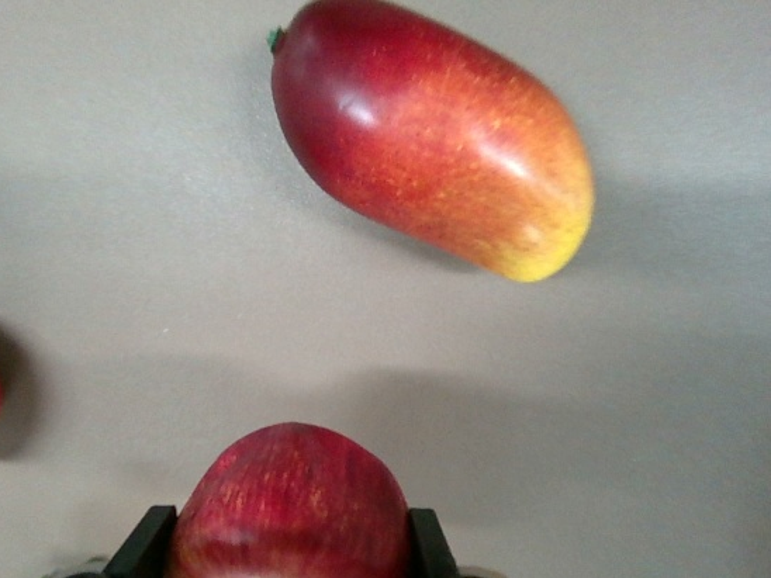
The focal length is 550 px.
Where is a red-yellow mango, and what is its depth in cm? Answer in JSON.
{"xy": [434, 134], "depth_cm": 15.9}
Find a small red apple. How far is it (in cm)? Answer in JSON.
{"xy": [289, 535], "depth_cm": 12.7}
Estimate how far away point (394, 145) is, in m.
0.162
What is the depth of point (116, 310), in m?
0.251
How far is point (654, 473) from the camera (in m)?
0.235
